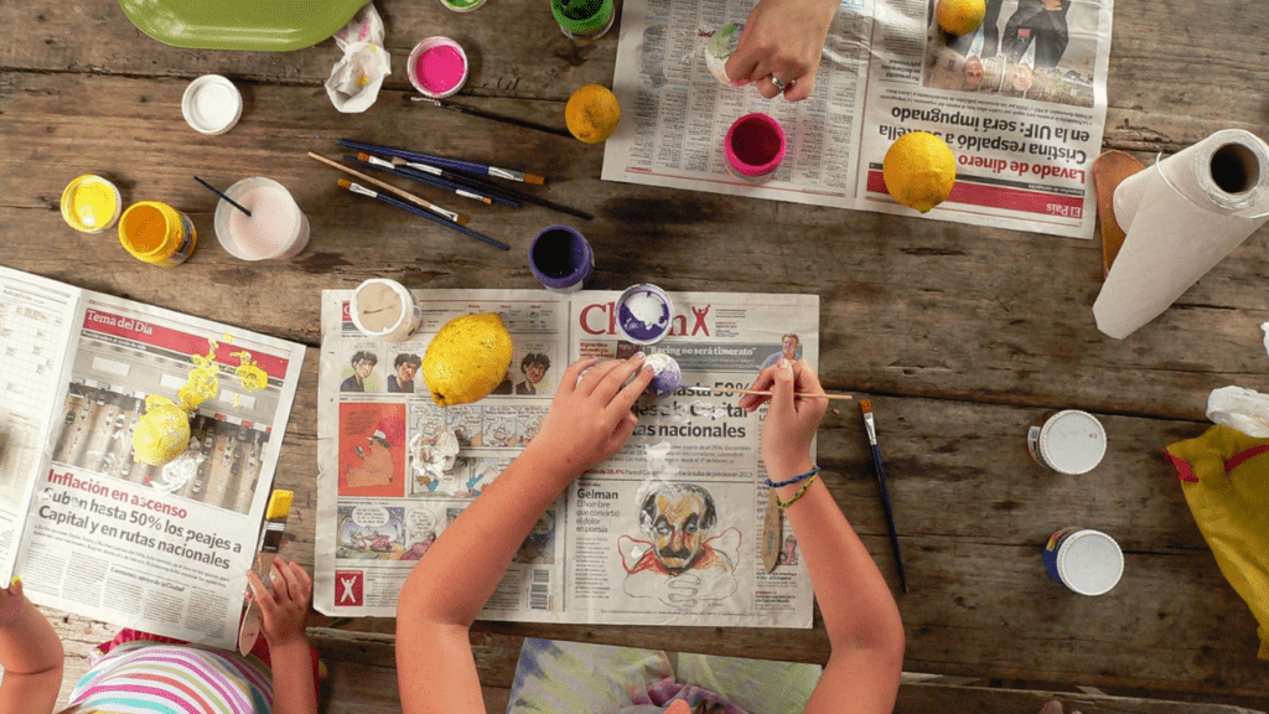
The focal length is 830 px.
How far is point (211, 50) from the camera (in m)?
0.935
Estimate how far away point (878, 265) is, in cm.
90.7
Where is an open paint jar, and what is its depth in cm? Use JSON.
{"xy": [263, 221], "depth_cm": 92.6}
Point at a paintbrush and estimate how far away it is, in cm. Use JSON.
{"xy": [885, 491], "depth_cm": 89.0}
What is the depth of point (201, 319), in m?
0.925
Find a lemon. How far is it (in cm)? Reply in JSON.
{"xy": [467, 358], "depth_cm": 82.6}
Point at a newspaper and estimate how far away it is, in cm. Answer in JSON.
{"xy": [600, 507], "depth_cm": 90.3}
